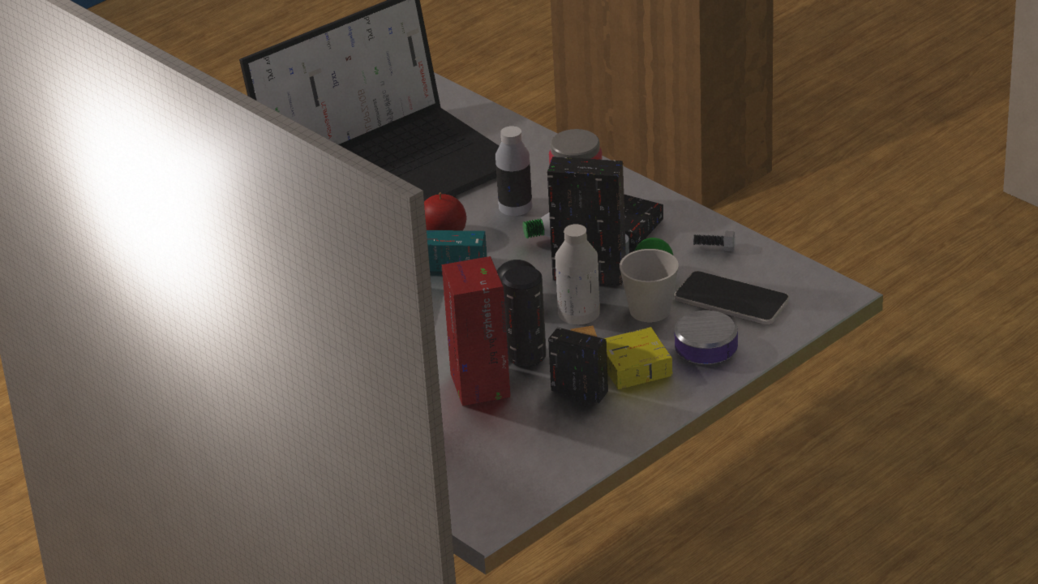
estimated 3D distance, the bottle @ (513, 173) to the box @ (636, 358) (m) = 0.44
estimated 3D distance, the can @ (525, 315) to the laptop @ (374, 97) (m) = 0.66
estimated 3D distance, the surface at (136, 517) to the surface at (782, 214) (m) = 1.85
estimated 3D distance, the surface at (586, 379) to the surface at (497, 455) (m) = 0.16
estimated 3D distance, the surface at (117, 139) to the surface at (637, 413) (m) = 0.76
